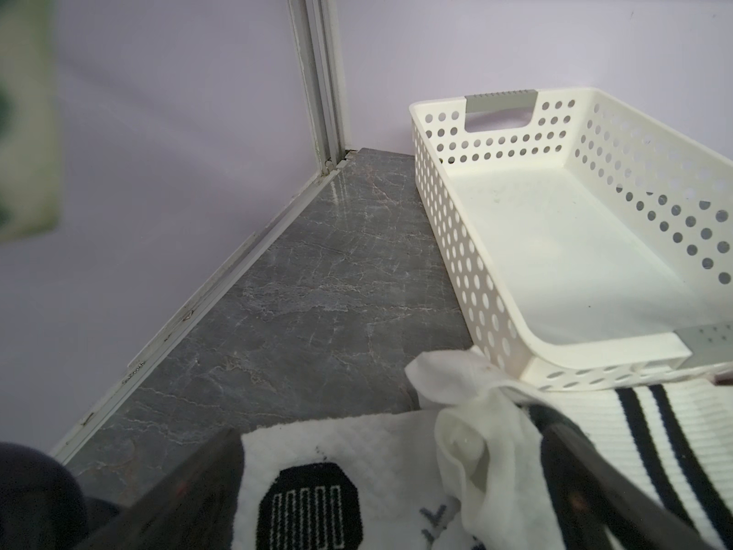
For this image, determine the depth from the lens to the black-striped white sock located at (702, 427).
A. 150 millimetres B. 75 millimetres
A. 150 millimetres
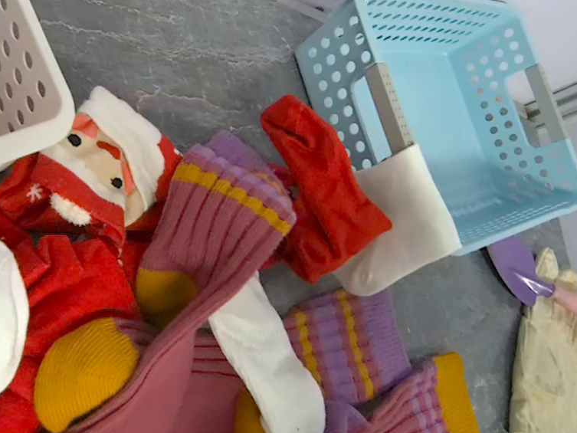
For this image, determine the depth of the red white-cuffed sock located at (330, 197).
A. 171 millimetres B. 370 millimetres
B. 370 millimetres
